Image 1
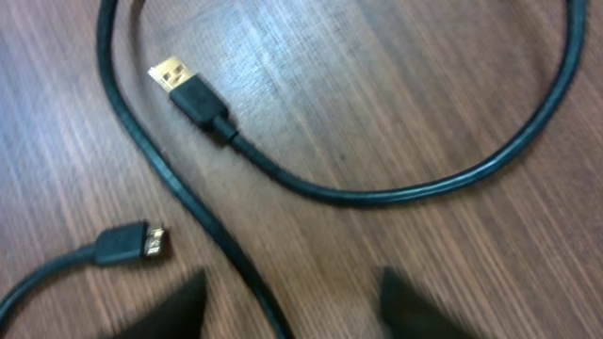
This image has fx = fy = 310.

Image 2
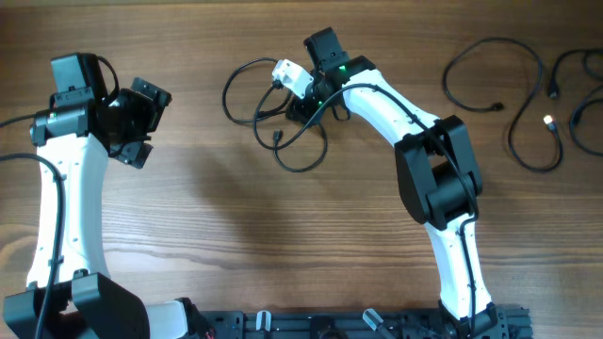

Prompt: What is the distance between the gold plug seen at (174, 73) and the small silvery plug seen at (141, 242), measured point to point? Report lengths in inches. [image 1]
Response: About 2.7 inches

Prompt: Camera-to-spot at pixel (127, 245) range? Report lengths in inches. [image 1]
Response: About 4.5 inches

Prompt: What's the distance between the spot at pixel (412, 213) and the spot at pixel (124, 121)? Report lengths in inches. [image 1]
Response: About 4.8 inches

